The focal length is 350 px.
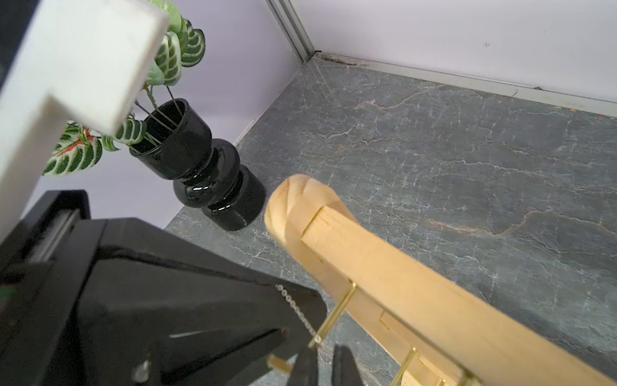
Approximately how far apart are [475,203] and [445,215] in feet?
0.115

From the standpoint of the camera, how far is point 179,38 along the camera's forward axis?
15.71 inches

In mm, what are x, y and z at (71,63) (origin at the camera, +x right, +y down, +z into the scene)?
(-47, -24, 70)

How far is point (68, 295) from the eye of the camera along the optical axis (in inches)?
3.57

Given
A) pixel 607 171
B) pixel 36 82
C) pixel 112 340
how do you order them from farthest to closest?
pixel 607 171
pixel 112 340
pixel 36 82

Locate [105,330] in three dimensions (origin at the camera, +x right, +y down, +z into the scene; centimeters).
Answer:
(-5.1, 3.2, 9.1)

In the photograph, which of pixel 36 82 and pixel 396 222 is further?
pixel 396 222

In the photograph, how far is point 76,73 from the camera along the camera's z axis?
7.1 cm

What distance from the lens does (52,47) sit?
0.069 m

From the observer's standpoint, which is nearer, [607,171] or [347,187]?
[607,171]

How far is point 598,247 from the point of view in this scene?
1.027 feet

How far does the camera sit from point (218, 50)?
24.72 inches

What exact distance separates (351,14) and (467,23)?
0.207m

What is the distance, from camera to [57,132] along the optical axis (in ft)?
0.272

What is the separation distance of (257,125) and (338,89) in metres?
0.166

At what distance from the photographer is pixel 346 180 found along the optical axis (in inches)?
19.43

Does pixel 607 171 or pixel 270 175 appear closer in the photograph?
pixel 607 171

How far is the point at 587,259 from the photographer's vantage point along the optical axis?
12.31 inches

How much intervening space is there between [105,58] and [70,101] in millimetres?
11

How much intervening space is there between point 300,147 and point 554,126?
348 mm

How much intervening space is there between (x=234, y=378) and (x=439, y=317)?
73mm

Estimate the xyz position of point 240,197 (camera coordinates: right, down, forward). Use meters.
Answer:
(-0.096, 0.004, 0.509)

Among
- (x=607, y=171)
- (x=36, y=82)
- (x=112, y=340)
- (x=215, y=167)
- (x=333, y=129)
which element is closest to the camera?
(x=36, y=82)
